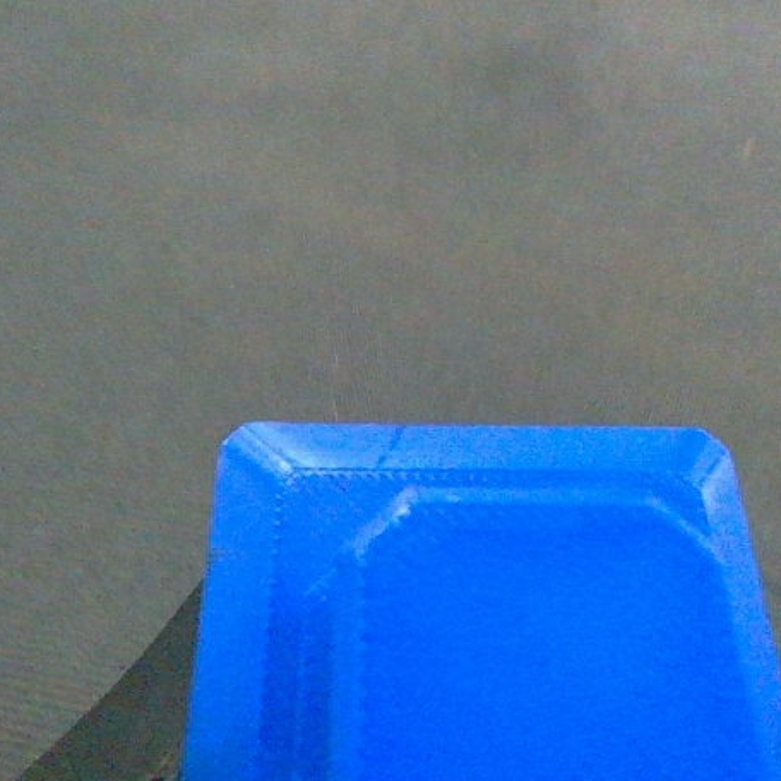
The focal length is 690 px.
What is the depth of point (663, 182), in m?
0.365
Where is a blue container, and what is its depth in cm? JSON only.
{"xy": [442, 602], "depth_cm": 5.9}
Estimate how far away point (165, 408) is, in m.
0.248
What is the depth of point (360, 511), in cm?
6.2
